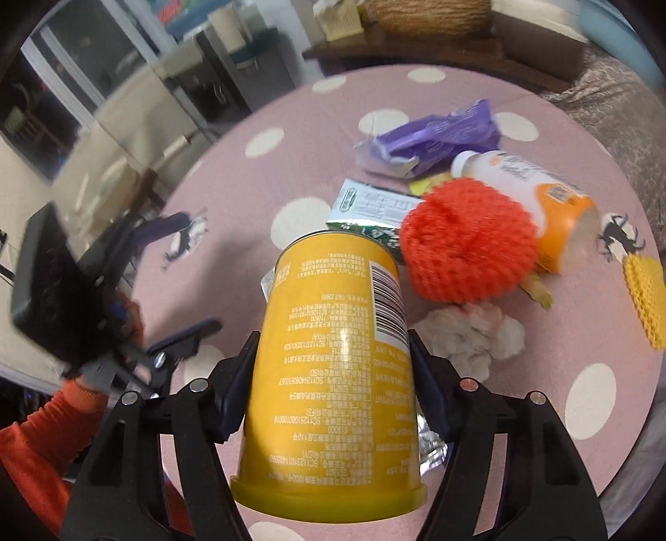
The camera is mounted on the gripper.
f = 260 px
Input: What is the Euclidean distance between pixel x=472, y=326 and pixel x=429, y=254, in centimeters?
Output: 6.2 cm
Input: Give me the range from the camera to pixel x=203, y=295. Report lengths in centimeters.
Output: 27.2 cm
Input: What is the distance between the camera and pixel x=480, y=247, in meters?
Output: 0.118 m
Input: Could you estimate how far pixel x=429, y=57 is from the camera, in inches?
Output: 17.4 in
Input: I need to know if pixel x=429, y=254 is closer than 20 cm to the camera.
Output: yes
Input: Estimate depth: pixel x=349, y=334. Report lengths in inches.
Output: 3.1 in
